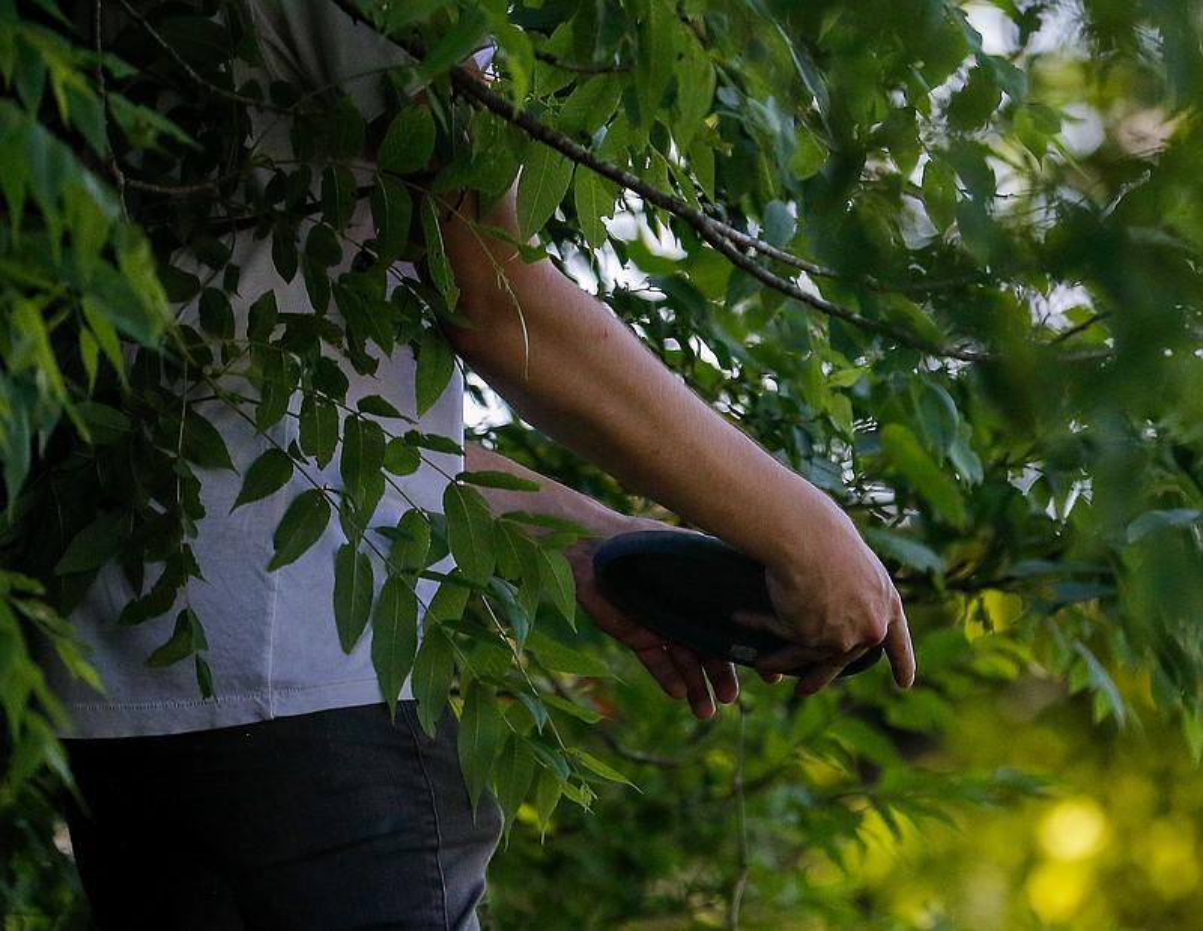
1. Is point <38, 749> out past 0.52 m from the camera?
yep
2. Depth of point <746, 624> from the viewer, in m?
1.68 m
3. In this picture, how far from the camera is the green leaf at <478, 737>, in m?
1.40 m
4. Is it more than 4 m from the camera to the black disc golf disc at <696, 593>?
nope
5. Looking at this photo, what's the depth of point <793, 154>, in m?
1.62 m
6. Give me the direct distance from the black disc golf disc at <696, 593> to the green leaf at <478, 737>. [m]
0.33 m
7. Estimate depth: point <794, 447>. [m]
1.94 m
